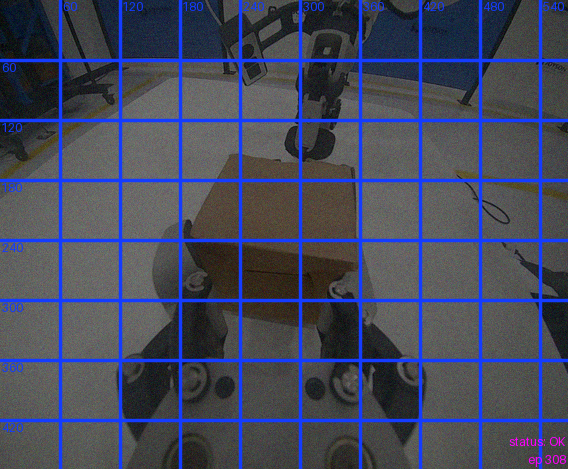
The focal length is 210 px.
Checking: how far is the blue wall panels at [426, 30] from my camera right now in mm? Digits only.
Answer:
2008
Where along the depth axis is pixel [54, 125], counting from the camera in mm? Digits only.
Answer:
1624
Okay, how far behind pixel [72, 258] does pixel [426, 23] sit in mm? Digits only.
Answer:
1780
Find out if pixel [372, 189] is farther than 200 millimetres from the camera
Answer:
Yes.
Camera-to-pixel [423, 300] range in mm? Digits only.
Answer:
181
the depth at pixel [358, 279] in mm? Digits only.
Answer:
101
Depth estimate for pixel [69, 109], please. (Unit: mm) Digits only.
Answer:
1830
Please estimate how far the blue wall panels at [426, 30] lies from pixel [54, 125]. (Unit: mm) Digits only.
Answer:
3692
